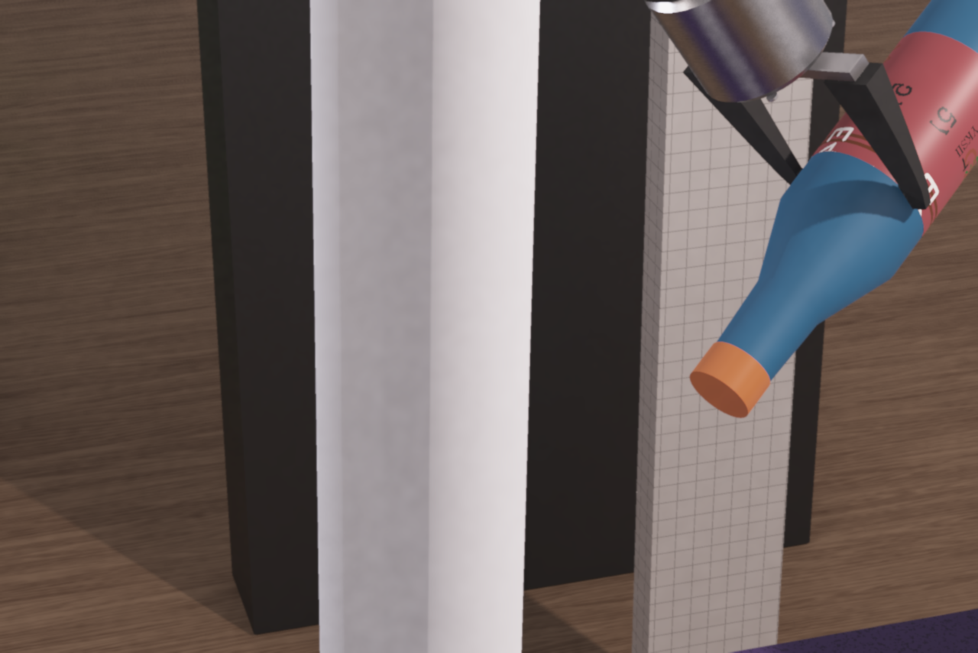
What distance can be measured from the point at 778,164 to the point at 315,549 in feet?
5.387

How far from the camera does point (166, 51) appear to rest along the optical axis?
4.483 m

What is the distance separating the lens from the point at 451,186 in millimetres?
671

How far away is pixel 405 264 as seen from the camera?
68.1 centimetres

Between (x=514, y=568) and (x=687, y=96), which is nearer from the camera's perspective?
(x=514, y=568)

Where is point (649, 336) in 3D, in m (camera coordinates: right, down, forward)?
(0.151, 0.010, 2.127)

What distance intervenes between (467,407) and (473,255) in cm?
5.1

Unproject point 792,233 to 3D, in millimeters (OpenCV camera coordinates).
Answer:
(131, -40, 970)

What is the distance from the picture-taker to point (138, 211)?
3753 millimetres

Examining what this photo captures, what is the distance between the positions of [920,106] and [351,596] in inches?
15.17

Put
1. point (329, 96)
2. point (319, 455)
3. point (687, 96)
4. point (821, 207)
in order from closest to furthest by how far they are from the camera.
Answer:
point (329, 96)
point (319, 455)
point (821, 207)
point (687, 96)

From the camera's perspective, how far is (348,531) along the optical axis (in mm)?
728

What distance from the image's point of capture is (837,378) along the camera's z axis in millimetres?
3202

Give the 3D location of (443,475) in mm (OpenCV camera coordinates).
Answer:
(-14, 47, 711)

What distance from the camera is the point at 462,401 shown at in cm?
70.2

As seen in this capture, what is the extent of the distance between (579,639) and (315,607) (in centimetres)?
31.0

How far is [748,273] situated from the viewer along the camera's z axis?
2099 mm

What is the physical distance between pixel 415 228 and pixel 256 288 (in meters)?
1.768

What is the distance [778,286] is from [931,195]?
0.081 metres

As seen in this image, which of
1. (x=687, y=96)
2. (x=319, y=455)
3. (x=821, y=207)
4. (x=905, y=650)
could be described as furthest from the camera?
(x=687, y=96)

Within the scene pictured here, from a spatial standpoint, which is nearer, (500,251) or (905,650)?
(500,251)

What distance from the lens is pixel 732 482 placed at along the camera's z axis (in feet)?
7.202

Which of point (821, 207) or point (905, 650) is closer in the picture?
point (821, 207)
